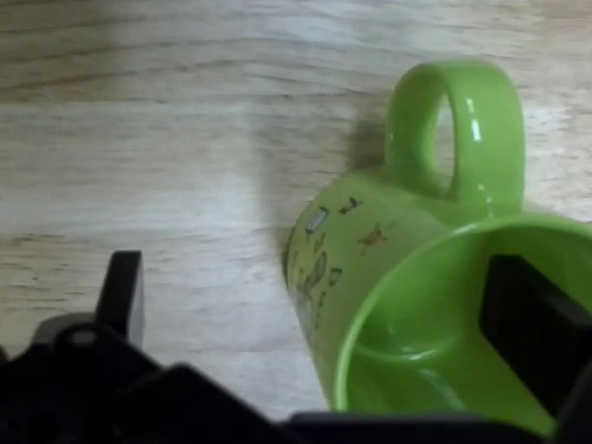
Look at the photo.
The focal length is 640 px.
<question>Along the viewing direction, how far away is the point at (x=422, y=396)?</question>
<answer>Relative to the camera, the point at (x=422, y=396) sits at a depth of 0.235 m.</answer>
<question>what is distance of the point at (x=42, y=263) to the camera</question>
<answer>Seen from the camera, the point at (x=42, y=263) lies at a depth of 0.238 m.</answer>
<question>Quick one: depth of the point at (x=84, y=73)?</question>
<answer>The range from the camera to the point at (x=84, y=73) is 0.223 m.</answer>
